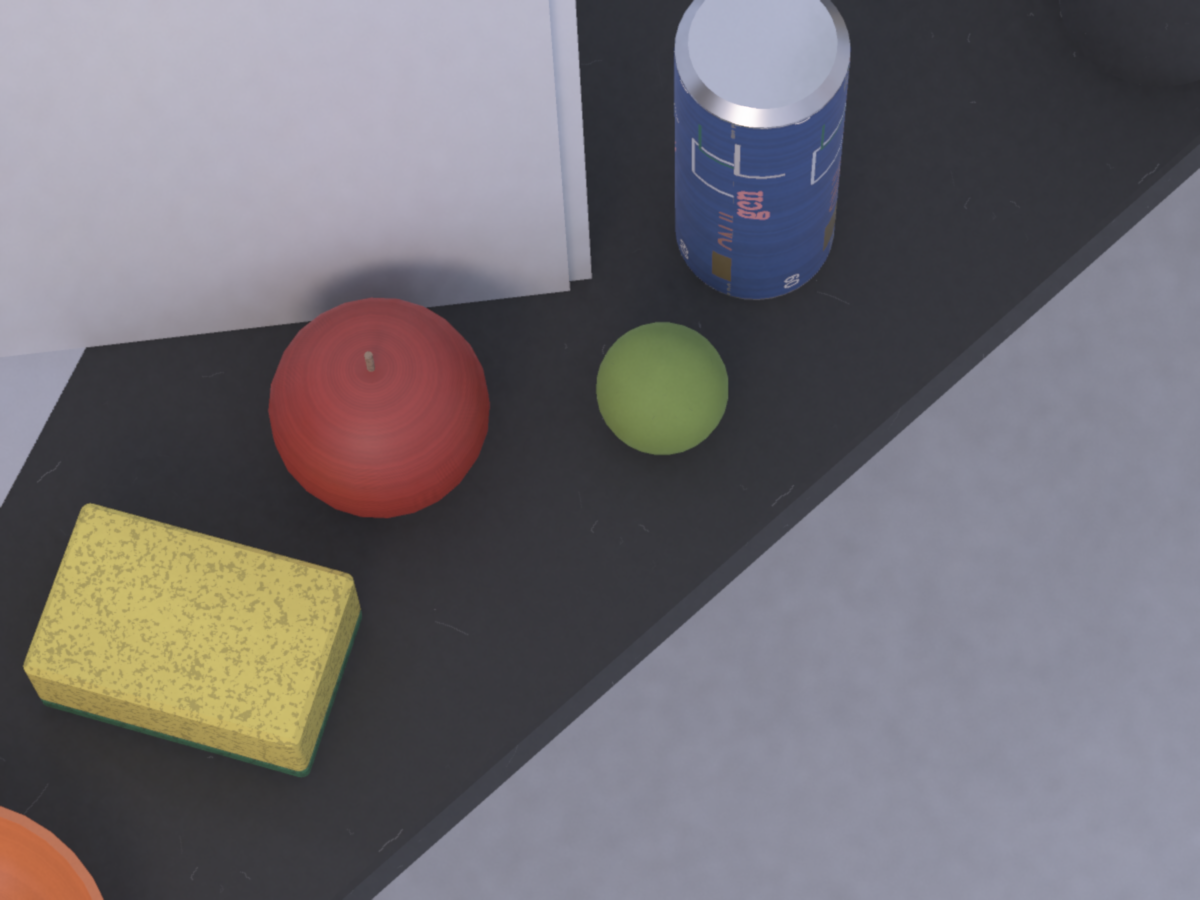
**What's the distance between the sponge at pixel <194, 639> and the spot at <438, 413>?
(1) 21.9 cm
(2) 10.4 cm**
(2)

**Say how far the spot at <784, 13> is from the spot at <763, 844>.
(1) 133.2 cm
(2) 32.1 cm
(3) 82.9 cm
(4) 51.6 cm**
(3)

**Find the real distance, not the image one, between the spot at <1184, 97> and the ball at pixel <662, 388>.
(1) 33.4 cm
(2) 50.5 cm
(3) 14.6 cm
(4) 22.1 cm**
(4)

